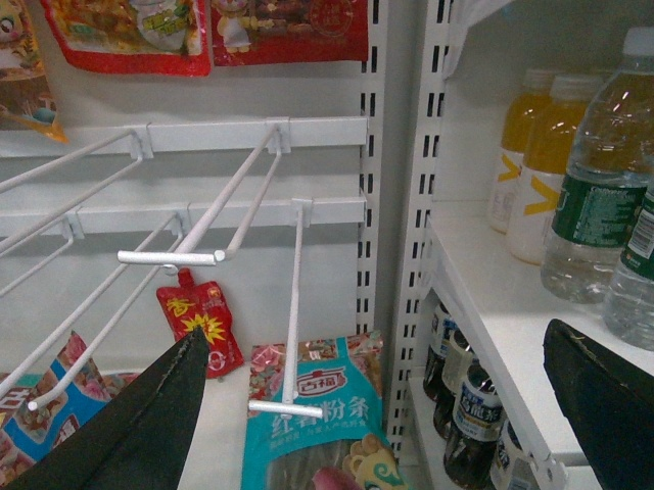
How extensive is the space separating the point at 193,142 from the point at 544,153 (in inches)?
14.13

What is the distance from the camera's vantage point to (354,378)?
56.4cm

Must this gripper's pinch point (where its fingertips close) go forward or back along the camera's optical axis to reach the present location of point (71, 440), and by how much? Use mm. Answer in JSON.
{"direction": "back", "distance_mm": 34}

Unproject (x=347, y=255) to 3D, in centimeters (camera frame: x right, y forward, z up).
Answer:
(1.3, 58.0, 0.3)

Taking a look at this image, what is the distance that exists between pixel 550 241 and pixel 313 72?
0.984 feet

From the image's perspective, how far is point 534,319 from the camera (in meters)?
0.366

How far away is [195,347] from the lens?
92 millimetres

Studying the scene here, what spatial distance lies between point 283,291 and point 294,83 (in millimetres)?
287

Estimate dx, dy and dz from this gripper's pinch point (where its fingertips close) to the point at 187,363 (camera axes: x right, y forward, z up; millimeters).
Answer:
(-41, -14, 0)

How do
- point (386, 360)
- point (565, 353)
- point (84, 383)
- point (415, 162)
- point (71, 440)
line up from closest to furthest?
point (71, 440) → point (565, 353) → point (84, 383) → point (415, 162) → point (386, 360)

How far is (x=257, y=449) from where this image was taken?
1.639 ft

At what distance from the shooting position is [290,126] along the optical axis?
44.3 cm

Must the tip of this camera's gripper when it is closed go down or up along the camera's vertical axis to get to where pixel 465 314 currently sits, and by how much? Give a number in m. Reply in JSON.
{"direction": "down", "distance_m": 0.035}

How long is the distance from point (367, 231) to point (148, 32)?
0.338 metres

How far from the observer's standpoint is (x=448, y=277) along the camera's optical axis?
0.467 meters

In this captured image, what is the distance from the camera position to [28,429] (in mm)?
334

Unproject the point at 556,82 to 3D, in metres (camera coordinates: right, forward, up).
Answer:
(0.200, 0.374, 0.162)

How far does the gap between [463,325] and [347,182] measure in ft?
0.731

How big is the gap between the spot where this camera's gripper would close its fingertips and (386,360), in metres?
0.652

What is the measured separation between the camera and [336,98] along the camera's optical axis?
46.5cm

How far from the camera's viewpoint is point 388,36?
0.454 m

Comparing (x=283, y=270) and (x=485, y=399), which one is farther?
(x=283, y=270)

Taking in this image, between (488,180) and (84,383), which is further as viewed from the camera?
(488,180)

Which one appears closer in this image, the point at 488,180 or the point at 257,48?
the point at 257,48

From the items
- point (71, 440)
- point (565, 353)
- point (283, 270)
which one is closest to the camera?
point (71, 440)

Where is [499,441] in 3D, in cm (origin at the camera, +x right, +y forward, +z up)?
(16.9, 43.2, -19.5)

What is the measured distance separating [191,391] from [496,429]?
467 millimetres
